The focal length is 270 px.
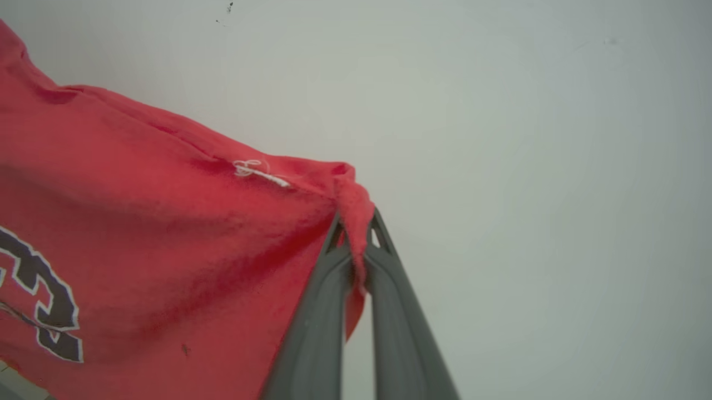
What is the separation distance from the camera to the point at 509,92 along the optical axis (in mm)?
258

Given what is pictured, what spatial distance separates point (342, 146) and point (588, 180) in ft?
0.83

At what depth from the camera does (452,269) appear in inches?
11.43

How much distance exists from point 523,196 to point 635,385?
0.986 ft

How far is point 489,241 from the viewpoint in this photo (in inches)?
11.02

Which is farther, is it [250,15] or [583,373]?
[583,373]

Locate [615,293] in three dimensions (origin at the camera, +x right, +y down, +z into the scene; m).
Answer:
(0.292, 0.108, 0.293)

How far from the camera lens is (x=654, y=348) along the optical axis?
0.30m

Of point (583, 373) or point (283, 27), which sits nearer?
point (283, 27)

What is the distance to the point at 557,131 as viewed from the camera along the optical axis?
10.58 inches

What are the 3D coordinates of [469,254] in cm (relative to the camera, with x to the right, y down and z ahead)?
(12.1, 6.0, 28.5)

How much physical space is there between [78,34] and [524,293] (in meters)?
0.56

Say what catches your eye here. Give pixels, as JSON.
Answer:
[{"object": "red hem", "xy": [311, 173]}]

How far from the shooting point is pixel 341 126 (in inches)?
10.50

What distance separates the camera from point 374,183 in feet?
0.91

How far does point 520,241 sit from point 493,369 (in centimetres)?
18.5

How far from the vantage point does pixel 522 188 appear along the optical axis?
0.27m
